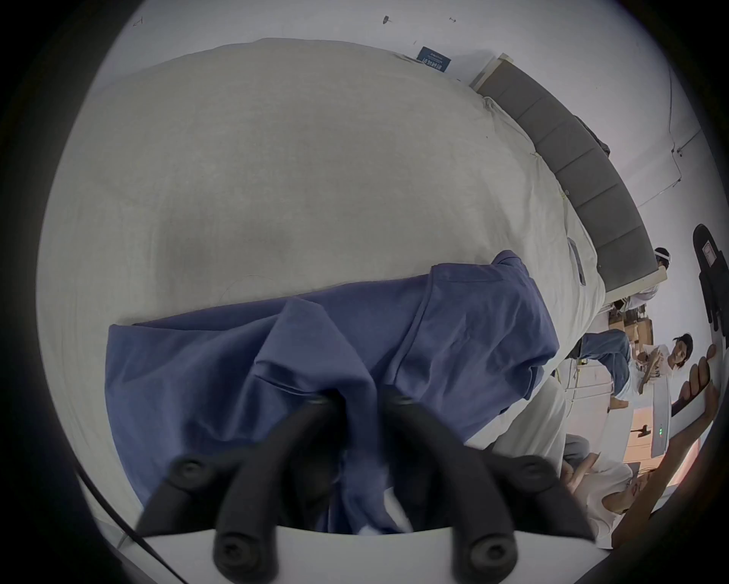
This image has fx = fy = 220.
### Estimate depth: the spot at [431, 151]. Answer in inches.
10.9 in

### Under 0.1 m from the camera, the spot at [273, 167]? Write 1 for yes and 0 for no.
0

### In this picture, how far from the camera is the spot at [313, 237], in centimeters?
17.1 cm

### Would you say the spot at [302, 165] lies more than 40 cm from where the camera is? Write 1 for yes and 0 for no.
0

